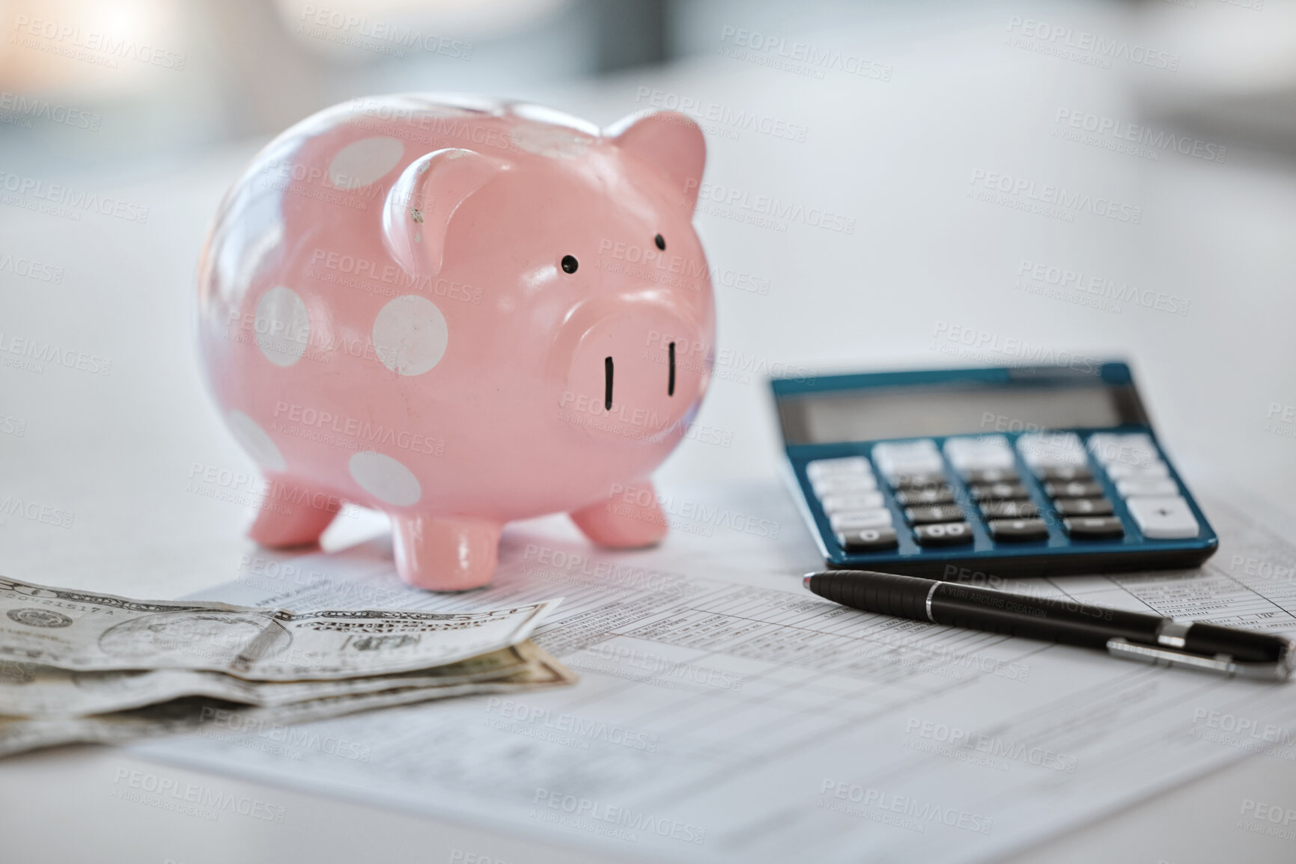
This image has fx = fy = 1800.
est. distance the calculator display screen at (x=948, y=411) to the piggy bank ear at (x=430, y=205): 18.8 cm
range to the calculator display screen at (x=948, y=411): 55.4 cm
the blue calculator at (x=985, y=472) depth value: 51.4 cm
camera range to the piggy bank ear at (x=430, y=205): 44.6 cm
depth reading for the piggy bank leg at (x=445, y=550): 48.4 cm
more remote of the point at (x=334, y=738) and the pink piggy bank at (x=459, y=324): The pink piggy bank at (x=459, y=324)
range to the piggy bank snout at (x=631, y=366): 46.7 cm
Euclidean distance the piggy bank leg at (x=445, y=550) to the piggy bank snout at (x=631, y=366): 7.2 cm
